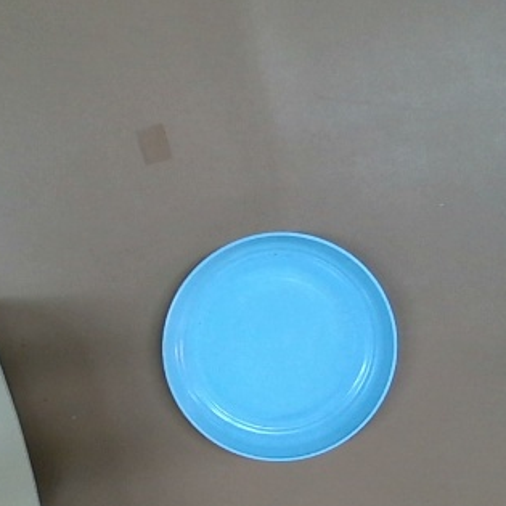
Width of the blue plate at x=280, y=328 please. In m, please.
0.199 m.
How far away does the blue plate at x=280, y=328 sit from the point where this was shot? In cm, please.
54.2 cm.
